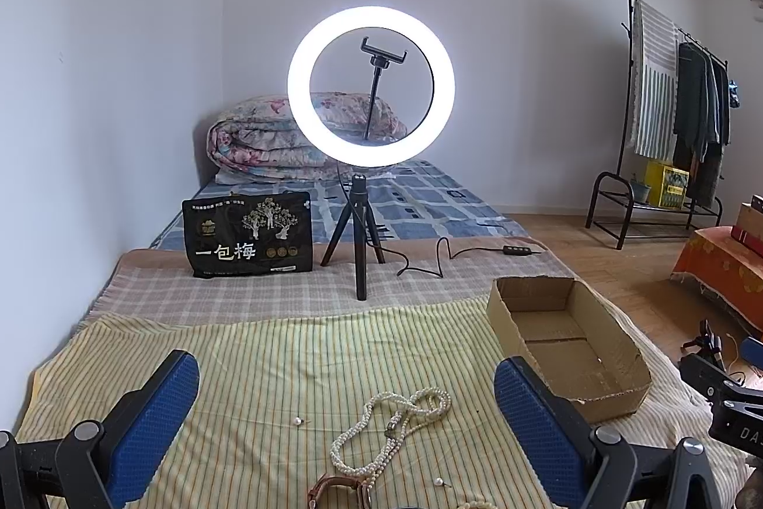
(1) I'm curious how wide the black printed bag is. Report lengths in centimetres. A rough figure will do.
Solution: 14
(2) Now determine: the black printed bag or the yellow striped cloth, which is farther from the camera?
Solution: black printed bag
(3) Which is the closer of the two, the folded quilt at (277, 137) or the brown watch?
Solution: brown watch
